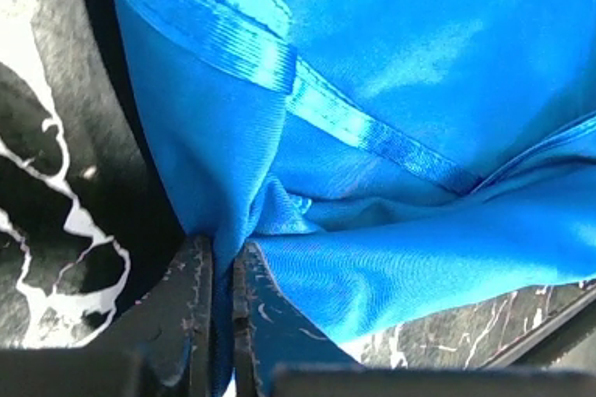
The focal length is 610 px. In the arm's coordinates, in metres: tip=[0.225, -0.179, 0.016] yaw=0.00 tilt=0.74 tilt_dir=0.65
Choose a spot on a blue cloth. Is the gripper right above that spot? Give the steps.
Blue cloth: at (408, 13)
Spot straight below the gripper: (208, 236)
Gap right in the picture ≈ 0.064 m
Gap up in the picture ≈ 0.050 m
Picture right, in the arm's axes = (cos(yaw), sin(yaw)) = (cos(0.00), sin(0.00)) = (1.000, 0.000)
Picture up, in the arm's axes = (-sin(yaw), cos(yaw)) = (0.000, 1.000)
Move = gap right × picture right + gap up × picture up = 0.064 × (1.000, 0.000) + 0.050 × (0.000, 1.000) = (0.064, 0.050) m
Target = tip + move = (0.225, -0.179) + (0.064, 0.050) = (0.289, -0.129) m
Length of the move = √(0.064² + 0.050²) = 0.081 m
Lined up (within 0.02 m)? 0.081 ≥ 0.02, so no
